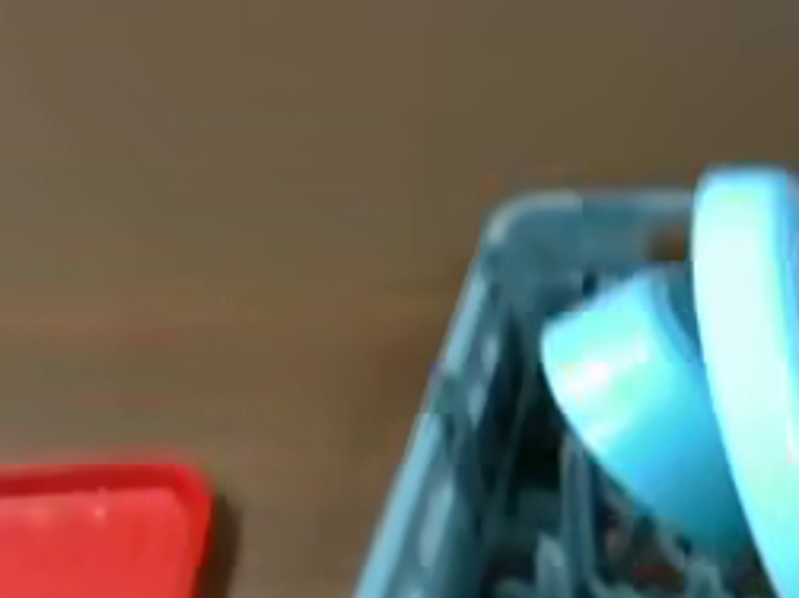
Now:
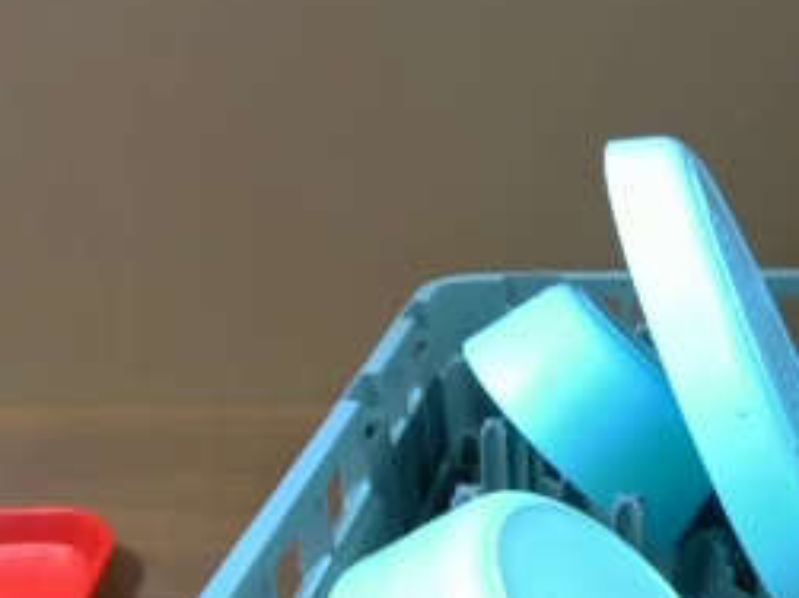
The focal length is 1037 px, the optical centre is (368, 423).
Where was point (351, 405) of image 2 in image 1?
[434, 421]
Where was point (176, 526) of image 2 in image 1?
[268, 465]
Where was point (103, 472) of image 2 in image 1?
[187, 390]
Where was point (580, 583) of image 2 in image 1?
out of view
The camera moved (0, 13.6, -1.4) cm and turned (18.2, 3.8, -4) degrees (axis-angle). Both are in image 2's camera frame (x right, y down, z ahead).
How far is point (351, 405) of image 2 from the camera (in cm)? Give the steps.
In image 1: (434, 421)
Lens distortion: small
With the camera's turn undone = (434, 421) rotated by (-18.2, -3.8, 4) degrees = (354, 764)
Disparity in y = 764 - 405 = 359 px
Pixels from centre = 764 - 423 = 341 px
Depth = (focal length * move down - pixels from centre * move ahead) / disparity = (1037 * 13.6 - 341 * (-1.4)) / 359 = (14103.2 - (-477.4)) / 359 = 14580.6 / 359 = 40.6 cm
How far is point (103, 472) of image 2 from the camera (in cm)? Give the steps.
In image 1: (187, 390)
Lens distortion: small
With the camera's turn undone = (187, 390) rotated by (-18.2, -3.8, 4) degrees = (97, 713)
Disparity in y = 713 - 472 = 241 px
Pixels from centre = 713 - 423 = 290 px
Depth = (focal length * move down - pixels from centre * move ahead) / disparity = (1037 * 13.6 - 290 * (-1.4)) / 241 = (14103.2 - (-406)) / 241 = 14509.2 / 241 = 60.2 cm
